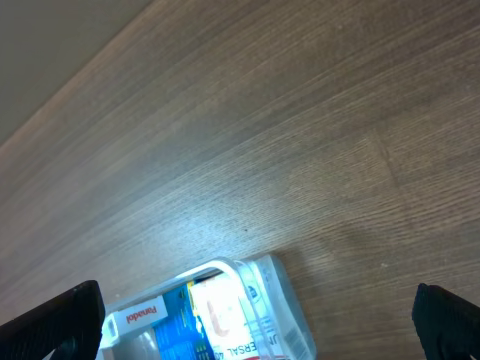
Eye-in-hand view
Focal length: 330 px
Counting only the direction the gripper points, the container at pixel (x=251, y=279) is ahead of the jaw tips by 15 centimetres.
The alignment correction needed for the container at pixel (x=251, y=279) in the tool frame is 1 centimetre left and 13 centimetres down.
